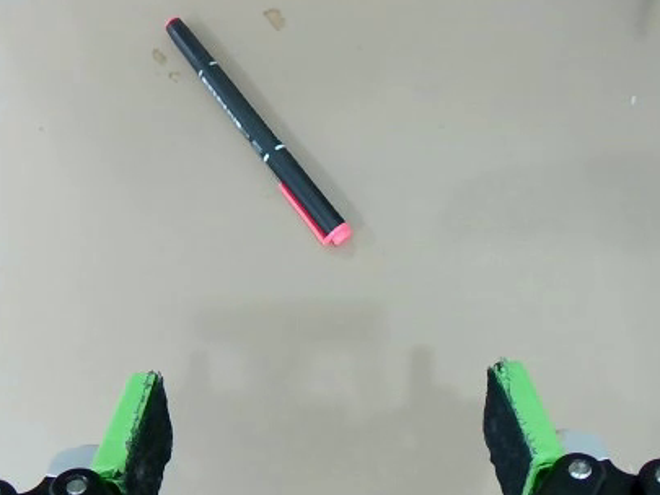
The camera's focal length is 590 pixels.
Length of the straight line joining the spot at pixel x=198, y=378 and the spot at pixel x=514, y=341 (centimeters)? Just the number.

13.7

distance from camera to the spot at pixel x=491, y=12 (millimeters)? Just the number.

250

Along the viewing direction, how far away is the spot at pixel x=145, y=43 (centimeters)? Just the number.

26.7

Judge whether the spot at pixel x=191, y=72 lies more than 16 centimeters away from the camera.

Yes

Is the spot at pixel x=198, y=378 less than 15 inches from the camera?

Yes

